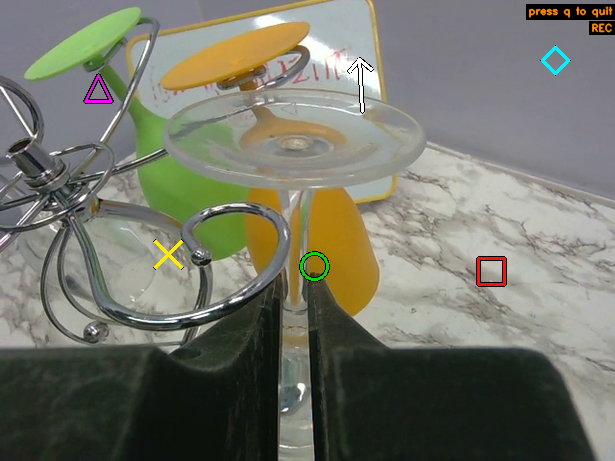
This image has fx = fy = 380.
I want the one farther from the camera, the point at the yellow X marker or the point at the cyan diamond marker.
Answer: point at the yellow X marker
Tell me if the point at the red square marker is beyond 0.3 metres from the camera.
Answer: Yes
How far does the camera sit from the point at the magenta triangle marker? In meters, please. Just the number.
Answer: 0.724
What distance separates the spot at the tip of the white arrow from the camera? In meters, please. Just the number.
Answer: 0.506
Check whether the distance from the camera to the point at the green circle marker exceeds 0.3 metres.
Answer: No
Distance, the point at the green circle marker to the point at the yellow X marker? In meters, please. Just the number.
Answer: 0.415
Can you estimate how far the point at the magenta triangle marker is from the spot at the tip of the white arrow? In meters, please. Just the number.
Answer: 0.528
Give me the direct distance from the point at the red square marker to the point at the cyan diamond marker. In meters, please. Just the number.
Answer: 0.269
